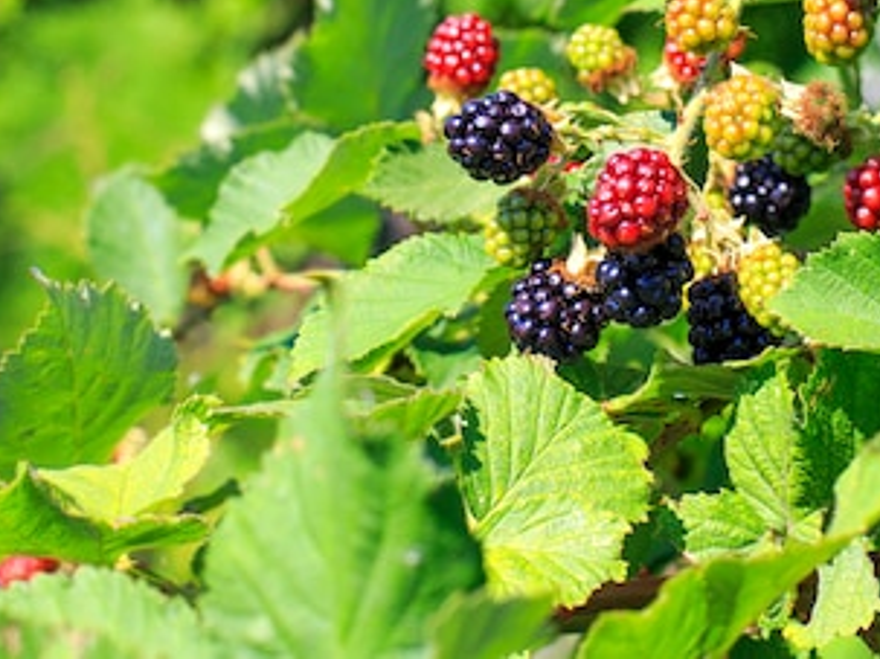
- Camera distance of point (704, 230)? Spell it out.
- five hundred fifty-six millimetres
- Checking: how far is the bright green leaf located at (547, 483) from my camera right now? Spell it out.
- five hundred twenty-one millimetres
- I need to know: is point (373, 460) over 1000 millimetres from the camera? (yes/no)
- no
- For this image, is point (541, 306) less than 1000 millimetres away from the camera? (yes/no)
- yes
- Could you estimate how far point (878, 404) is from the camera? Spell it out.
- five hundred thirty-one millimetres
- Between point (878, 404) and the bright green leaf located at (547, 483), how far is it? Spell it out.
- sixty-two millimetres
